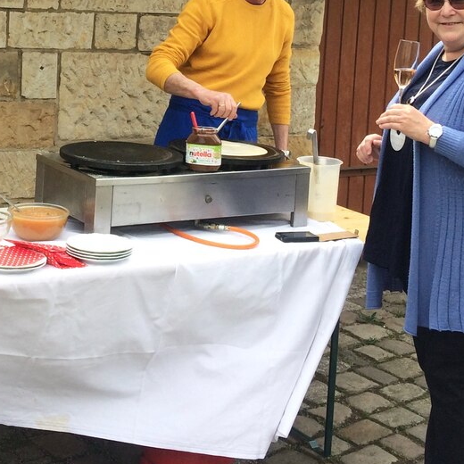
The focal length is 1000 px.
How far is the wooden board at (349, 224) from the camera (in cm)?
392.8
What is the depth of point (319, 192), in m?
3.842
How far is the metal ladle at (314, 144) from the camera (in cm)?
376.4
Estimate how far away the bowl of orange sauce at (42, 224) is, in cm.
322.3
